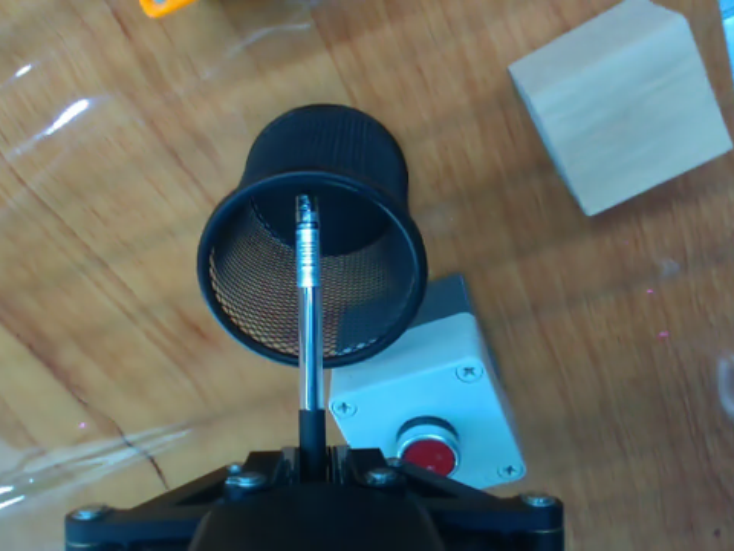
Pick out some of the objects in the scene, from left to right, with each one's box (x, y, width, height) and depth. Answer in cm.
black mesh pen holder: [197, 106, 230, 261], 34.5 cm
wooden block: [509, 0, 223, 216], 26.5 cm

